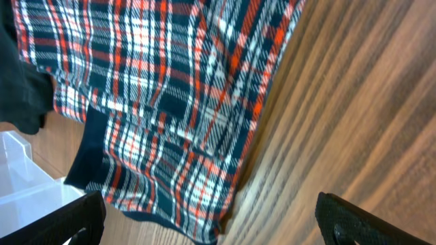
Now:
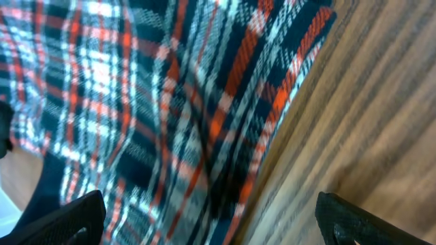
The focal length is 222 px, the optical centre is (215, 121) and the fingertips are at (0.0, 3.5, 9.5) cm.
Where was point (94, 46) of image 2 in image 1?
[135, 15]
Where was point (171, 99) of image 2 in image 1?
[202, 43]
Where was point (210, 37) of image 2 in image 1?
out of view
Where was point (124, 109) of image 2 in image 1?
[160, 62]
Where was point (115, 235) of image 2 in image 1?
[153, 169]
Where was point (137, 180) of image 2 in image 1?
[175, 111]
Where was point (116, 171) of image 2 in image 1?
[158, 108]
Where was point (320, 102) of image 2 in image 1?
[308, 45]
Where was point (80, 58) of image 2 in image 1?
[124, 25]
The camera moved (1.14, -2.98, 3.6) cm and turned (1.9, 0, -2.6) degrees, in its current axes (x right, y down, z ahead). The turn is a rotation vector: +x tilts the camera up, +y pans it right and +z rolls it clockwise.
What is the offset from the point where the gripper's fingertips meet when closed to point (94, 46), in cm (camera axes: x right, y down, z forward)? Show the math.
Match in image 1: (135, 15)
Lens distortion: small
Without the rotation = (135, 15) rotated by (-1.9, 0, 2.6) degrees = (141, 20)
Parallax in x = 141 − 94 = 47 px
Pixels from centre = 141 − 215 = -74 px
Depth = (focal length × move right − pixels from centre × move ahead) / parallax = (222 × 1.14 − (-74) × 3.6) / 47 = (253.08 − (-266.4)) / 47 = 519.48 / 47 = 11.1 cm
Right of the camera = (x − centre x) × depth / focal length = (94 − 215) × 11.1 / 222 = -6.0 cm
Down from the camera = (y − centre y) × depth / focal length = (46 − 121) × 11.1 / 222 = -3.8 cm
From the fingertips = (right, down, depth) − fingertips = (-6.0, -3.8, 11.1) − (0.0, 3.5, 9.5) = (-6.0, -7.3, 1.6) cm
If I closed now, would that point be between the fingertips? no
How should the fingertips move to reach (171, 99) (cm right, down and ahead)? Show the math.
Match in image 1: (202, 43)
Lens distortion: small
Without the rotation = (202, 43) rotated by (-1.9, 0, 2.6) degrees = (205, 51)
Parallax in y = 51 − 99 = -48 px
Pixels from centre = 51 − 121 = -70 px
Depth = (focal length × move down − pixels from centre × move ahead) / parallax = (222 × (-2.98) − (-70) × 3.6) / (-48) = (-661.56 − (-252)) / (-48) = -409.56 / (-48) = 8.5 cm
Right of the camera = (x − centre x) × depth / focal length = (171 − 215) × 8.5 / 222 = -1.7 cm
Down from the camera = (y − centre y) × depth / focal length = (99 − 121) × 8.5 / 222 = -0.8 cm
From the fingertips = (right, down, depth) − fingertips = (-1.7, -0.8, 8.5) − (0.0, 3.5, 9.5) = (-1.7, -4.3, -1.0) cm
If I closed now, would that point be between the fingertips? no
